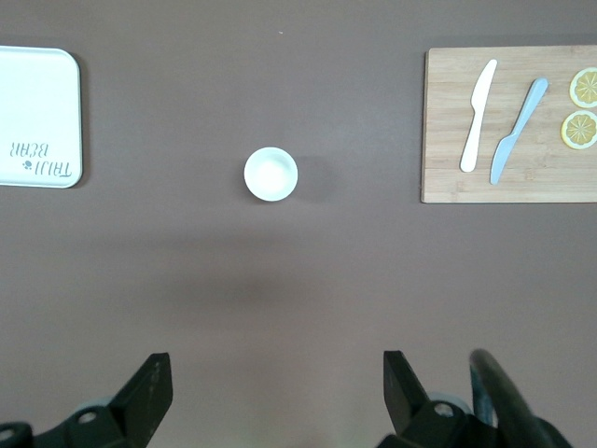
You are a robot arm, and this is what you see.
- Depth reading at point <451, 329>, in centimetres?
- 62.0cm
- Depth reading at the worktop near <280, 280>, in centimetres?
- 61.8cm
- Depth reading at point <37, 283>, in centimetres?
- 62.9cm
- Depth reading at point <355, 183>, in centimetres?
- 59.4cm
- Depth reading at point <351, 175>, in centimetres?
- 59.3cm
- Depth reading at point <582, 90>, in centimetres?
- 55.6cm
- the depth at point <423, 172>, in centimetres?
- 58.0cm
